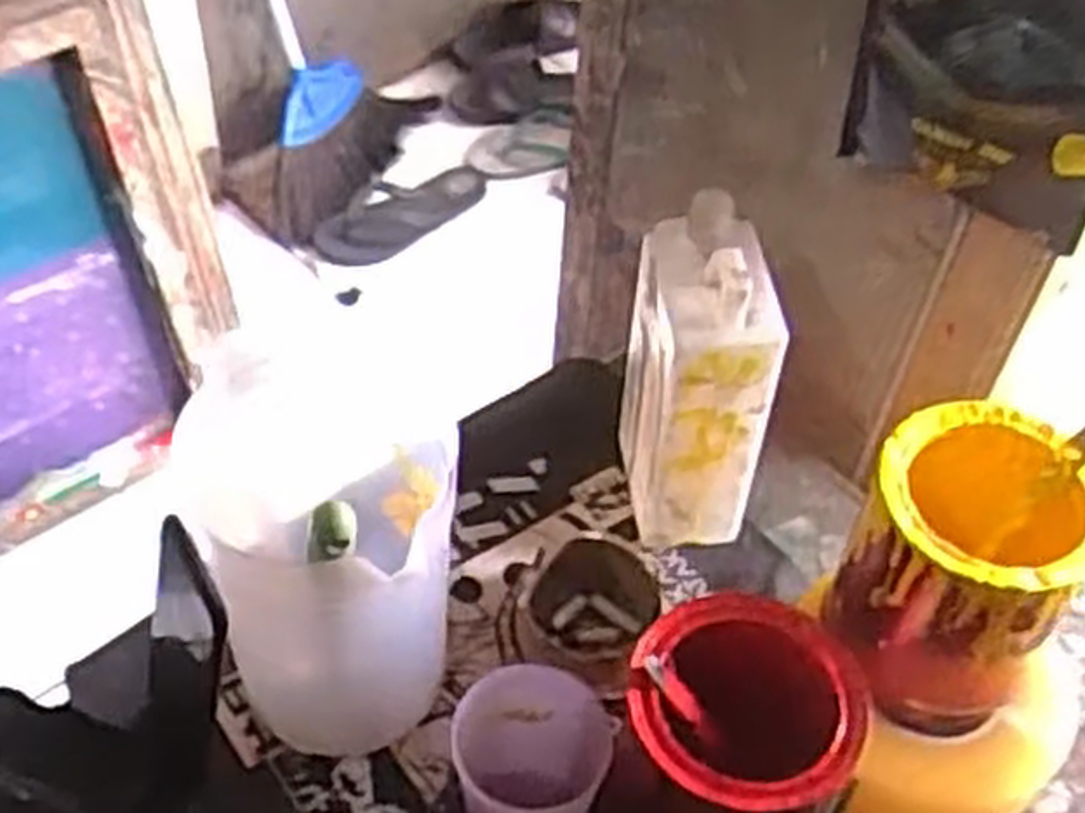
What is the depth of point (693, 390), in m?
0.736
